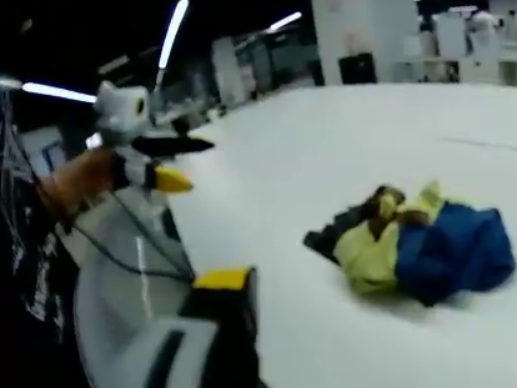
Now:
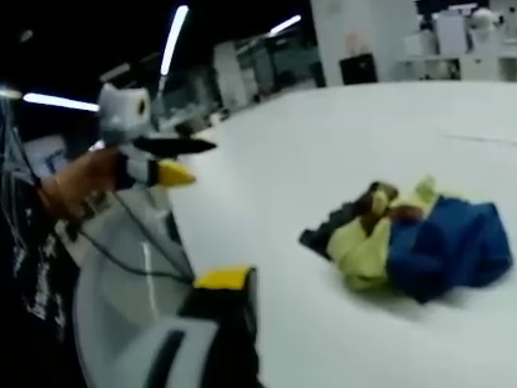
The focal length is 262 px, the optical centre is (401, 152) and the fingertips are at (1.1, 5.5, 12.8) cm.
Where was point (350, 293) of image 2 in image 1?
[355, 296]
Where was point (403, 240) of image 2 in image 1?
[411, 244]
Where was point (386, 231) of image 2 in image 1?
[394, 235]
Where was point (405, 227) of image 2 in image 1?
[412, 232]
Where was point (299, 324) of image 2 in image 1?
[304, 327]
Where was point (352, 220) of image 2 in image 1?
[360, 223]
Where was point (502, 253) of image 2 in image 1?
[506, 258]
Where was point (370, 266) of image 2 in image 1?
[378, 269]
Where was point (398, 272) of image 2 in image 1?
[406, 276]
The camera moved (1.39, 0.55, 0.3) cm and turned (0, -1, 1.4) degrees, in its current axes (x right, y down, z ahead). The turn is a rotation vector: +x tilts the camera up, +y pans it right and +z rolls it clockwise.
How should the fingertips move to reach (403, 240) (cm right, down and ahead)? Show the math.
Match in image 1: (411, 244)
Lens distortion: small
With the camera's turn undone = (411, 244) rotated by (0, 1, -1.4) degrees = (418, 244)
Parallax in x = 418 - 403 = 15 px
Pixels from centre = 418 - 401 = 17 px
Depth = (focal length · move right - pixels from centre · move ahead) / parallax = (262 · 1.39 - 17 · 0.3) / 15 = (364.18 - 5.1) / 15 = 359.08 / 15 = 23.9 cm
Right of the camera ≈ 0.2 cm
Down from the camera ≈ 8.3 cm
From the fingertips = (right, down, depth) - fingertips = (0.2, 8.3, 23.9) - (1.1, 5.5, 12.8) = (-0.9, 2.8, 11.1) cm
Would the fingertips close on that exact spot? no
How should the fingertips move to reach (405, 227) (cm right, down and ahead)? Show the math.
Match in image 1: (412, 232)
Lens distortion: small
With the camera's turn undone = (412, 232) rotated by (0, 1, -1.4) degrees = (419, 232)
Parallax in x = 419 - 405 = 14 px
Pixels from centre = 419 - 401 = 18 px
Depth = (focal length · move right - pixels from centre · move ahead) / parallax = (262 · 1.39 - 18 · 0.3) / 14 = (364.18 - 5.4) / 14 = 358.78 / 14 = 25.6 cm
Right of the camera ≈ 0.4 cm
Down from the camera ≈ 7.6 cm
From the fingertips = (right, down, depth) - fingertips = (0.4, 7.6, 25.6) - (1.1, 5.5, 12.8) = (-0.7, 2.1, 12.8) cm
Would the fingertips close on that exact spot? no
